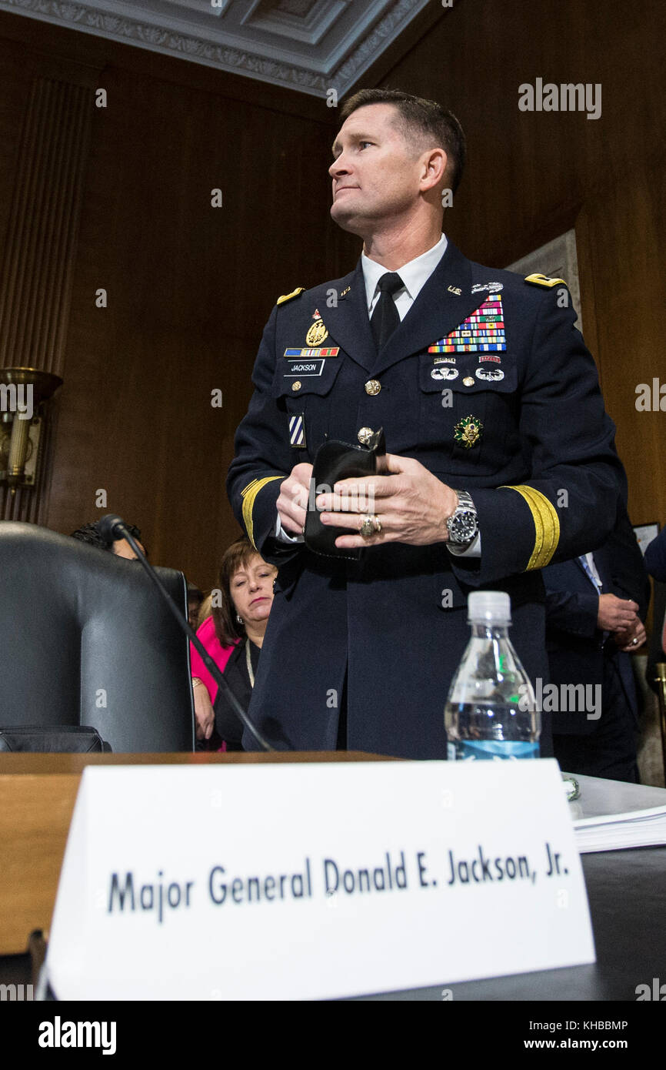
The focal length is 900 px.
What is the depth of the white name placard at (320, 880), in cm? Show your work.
Opposite edges: (58, 887), (586, 880)
Actual span ≈ 20.9 cm
Apparent span = √((586 - 58)² + (887 - 880)²) = 528 px
Depth = focal length · actual span / apparent span = 900 · 20.9 / 528 = 35.6 cm
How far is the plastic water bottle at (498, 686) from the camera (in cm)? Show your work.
Opposite edges: (492, 591), (491, 760)
Actual span ≈ 14.4 cm
Apparent span = √((492 - 491)² + (760 - 591)²) = 169 px
Depth = focal length · actual span / apparent span = 900 · 14.4 / 169 = 76.7 cm
